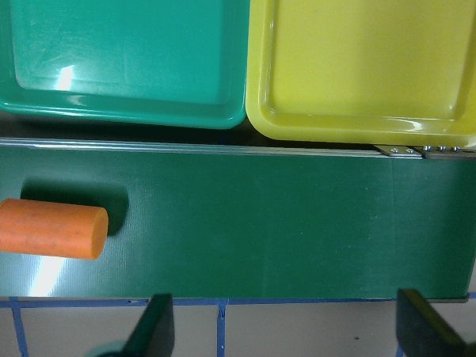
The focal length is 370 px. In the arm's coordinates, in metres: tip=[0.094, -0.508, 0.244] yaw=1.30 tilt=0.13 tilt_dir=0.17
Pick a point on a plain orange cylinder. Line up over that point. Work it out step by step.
Plain orange cylinder: at (41, 228)
Spot straight below the gripper: (257, 186)
Error right in the picture ≈ -0.178 m
Error up in the picture ≈ -0.019 m
Picture right, in the arm's axes = (cos(yaw), sin(yaw)) = (cos(1.30), sin(1.30)) = (0.267, 0.964)
Picture up, in the arm's axes = (-sin(yaw), cos(yaw)) = (-0.964, 0.267)
Move = error right × picture right + error up × picture up = -0.178 × (0.267, 0.964) + (-0.019) × (-0.964, 0.267) = (-0.029, -0.177) m
New position = tip + move = (0.094, -0.508) + (-0.029, -0.177) = (0.065, -0.685) m
Length of the move = √((-0.029)² + (-0.177)²) = 0.179 m
Already lined up (within 0.02 m)? 0.179 ≥ 0.02, so no
